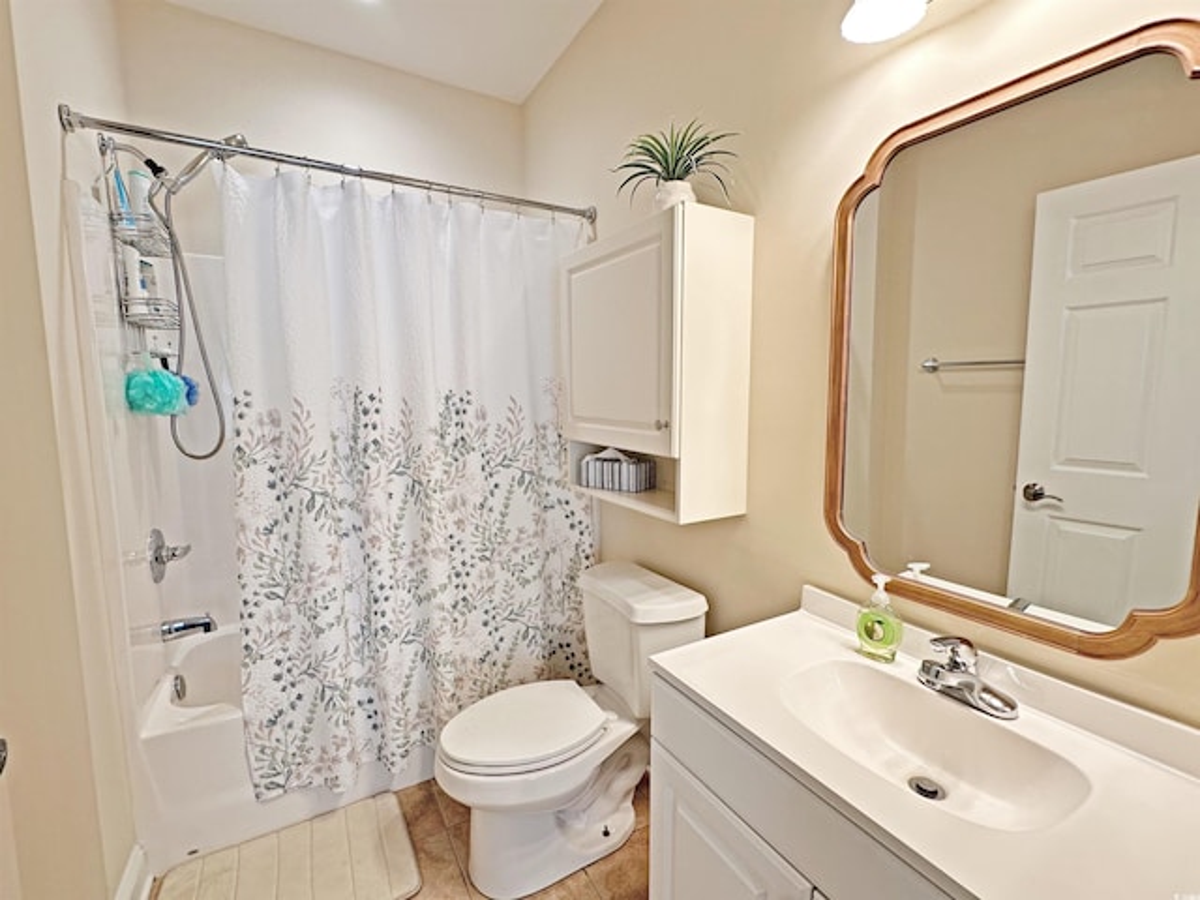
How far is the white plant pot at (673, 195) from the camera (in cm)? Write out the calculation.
Edges: (656, 196), (696, 196)
Actual span ≈ 10.2 cm
Apparent span = 696 - 656 = 40 px
Focal length ≈ 530 px
Depth = focal length · actual span / apparent span = 530 · 10.2 / 40 = 135.2 cm
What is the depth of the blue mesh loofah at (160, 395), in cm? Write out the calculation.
Edges: (123, 392), (187, 392)
Actual span ≈ 19.8 cm
Apparent span = 187 - 123 = 64 px
Depth = focal length · actual span / apparent span = 530 · 19.8 / 64 = 164.0 cm
